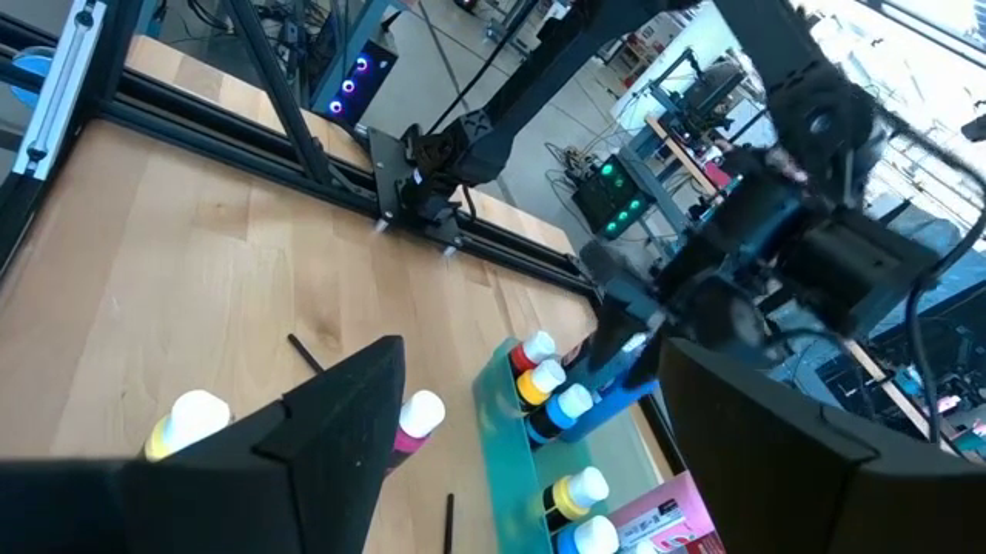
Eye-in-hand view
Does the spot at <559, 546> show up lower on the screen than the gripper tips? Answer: Yes.
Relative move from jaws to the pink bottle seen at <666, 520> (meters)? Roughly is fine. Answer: I'd say 0.14 m right, 0.29 m down and 0.23 m forward.
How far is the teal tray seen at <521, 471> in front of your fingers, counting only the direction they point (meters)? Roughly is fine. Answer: Close to 0.25 m.
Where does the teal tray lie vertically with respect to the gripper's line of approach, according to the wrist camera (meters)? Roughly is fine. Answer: 0.26 m down in the tool frame.
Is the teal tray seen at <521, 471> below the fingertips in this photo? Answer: Yes.
